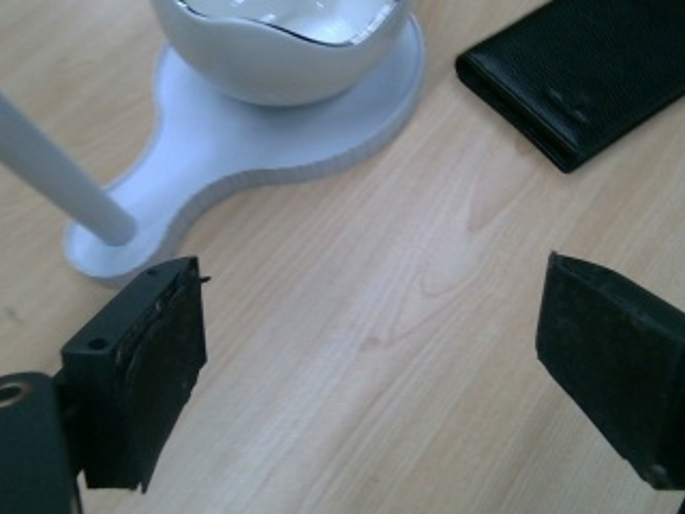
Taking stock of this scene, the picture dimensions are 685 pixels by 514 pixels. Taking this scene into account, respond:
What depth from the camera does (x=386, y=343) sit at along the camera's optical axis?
0.726ft

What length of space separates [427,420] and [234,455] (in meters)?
0.087

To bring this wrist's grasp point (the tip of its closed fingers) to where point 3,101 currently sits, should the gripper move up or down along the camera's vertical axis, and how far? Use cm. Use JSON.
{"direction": "up", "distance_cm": 6.2}

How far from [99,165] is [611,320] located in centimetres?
28.6

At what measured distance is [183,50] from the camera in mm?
220

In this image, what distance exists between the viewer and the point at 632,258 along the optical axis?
0.754ft

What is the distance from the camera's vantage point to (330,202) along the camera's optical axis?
25.5 cm

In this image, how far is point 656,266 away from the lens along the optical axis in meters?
0.227

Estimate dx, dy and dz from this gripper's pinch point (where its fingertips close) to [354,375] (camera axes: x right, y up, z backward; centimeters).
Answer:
(0.1, -4.8, -10.2)

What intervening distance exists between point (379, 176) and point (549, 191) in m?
0.089

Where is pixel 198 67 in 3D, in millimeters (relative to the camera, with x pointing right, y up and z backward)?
(-71, 93, -224)

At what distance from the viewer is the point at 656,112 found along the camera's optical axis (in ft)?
0.849

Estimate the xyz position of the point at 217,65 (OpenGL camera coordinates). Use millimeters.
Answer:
(-59, 90, -215)

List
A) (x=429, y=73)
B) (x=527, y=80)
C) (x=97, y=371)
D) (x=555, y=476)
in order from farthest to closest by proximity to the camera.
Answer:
(x=429, y=73)
(x=527, y=80)
(x=555, y=476)
(x=97, y=371)

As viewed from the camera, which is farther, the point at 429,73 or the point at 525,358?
the point at 429,73

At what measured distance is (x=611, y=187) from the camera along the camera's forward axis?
24.6 cm

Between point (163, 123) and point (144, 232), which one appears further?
point (163, 123)

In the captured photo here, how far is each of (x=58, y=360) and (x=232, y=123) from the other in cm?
15.8

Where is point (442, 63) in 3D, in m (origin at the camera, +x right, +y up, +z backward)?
(0.061, 0.120, -0.291)

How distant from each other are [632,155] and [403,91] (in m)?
0.127

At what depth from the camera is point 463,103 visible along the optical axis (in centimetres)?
27.6

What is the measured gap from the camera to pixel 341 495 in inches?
7.71

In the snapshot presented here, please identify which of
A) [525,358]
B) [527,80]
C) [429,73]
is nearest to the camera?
[525,358]

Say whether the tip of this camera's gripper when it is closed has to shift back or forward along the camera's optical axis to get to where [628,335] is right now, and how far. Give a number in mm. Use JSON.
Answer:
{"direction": "back", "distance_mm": 38}

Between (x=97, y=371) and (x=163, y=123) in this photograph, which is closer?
(x=97, y=371)

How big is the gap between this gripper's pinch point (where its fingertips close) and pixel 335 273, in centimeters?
12.5

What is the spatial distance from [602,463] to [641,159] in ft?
0.515
